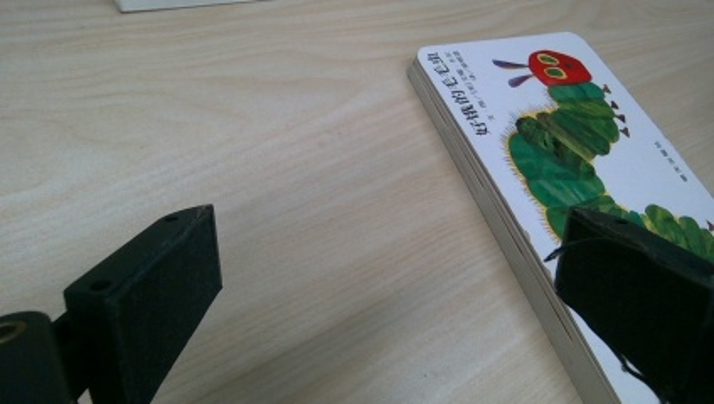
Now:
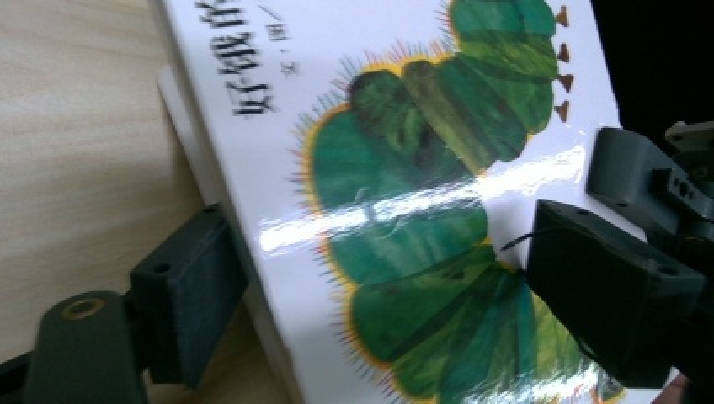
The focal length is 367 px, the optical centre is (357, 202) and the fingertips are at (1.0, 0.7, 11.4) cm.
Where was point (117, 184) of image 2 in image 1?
[409, 142]
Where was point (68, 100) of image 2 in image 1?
[373, 94]
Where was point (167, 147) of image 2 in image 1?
[421, 117]
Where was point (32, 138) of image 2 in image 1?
[367, 120]
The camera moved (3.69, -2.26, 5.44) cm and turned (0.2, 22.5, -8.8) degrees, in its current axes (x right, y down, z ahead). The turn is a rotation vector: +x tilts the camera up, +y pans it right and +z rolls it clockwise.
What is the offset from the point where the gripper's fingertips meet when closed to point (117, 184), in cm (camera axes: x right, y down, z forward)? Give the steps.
Match in image 1: (409, 142)
Lens distortion: small
Corrected for the turn = (409, 142) rotated by (-0.2, -22.5, 8.8) degrees = (272, 140)
Disparity in x = 272 - 117 = 155 px
Pixels from centre = 272 - 357 = -85 px
Depth = (focal length * move right - pixels from centre * move ahead) / disparity = (367 * 3.69 - (-85) * 5.44) / 155 = (1354.23 - (-462.4)) / 155 = 1816.63 / 155 = 11.7 cm
Right of the camera = (x - centre x) * depth / focal length = (117 - 357) * 11.7 / 367 = -7.7 cm
Down from the camera = (y - centre y) * depth / focal length = (184 - 202) * 11.7 / 367 = -0.6 cm
Offset = (right, down, depth) - fingertips = (-7.7, -0.6, 11.7) - (1.0, 0.7, 11.4) = (-8.7, -1.3, 0.3) cm
Between the fingers? no
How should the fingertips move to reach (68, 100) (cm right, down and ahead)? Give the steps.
Match in image 1: (373, 94)
Lens distortion: small
Corrected for the turn = (373, 94) rotated by (-0.2, -22.5, 8.8) degrees = (242, 82)
Disparity in x = 242 - 68 = 174 px
Pixels from centre = 242 - 357 = -115 px
Depth = (focal length * move right - pixels from centre * move ahead) / disparity = (367 * 3.69 - (-115) * 5.44) / 174 = (1354.23 - (-625.6)) / 174 = 1979.83 / 174 = 11.4 cm
Right of the camera = (x - centre x) * depth / focal length = (68 - 357) * 11.4 / 367 = -9.0 cm
Down from the camera = (y - centre y) * depth / focal length = (100 - 202) * 11.4 / 367 = -3.2 cm
Offset = (right, down, depth) - fingertips = (-9.0, -3.2, 11.4) - (1.0, 0.7, 11.4) = (-10.0, -3.9, 0.0) cm
Between the fingers? no
